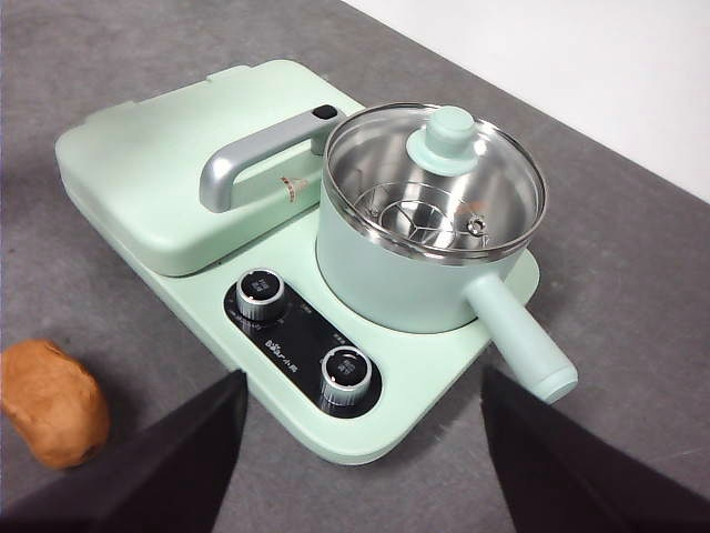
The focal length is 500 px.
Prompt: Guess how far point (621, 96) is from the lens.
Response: around 0.637 metres

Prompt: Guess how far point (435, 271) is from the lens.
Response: around 0.310 metres

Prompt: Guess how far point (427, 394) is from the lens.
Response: around 0.336 metres

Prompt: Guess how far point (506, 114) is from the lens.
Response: around 0.689 metres

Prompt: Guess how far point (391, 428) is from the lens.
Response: around 0.316 metres

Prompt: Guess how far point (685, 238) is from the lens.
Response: around 0.573 metres

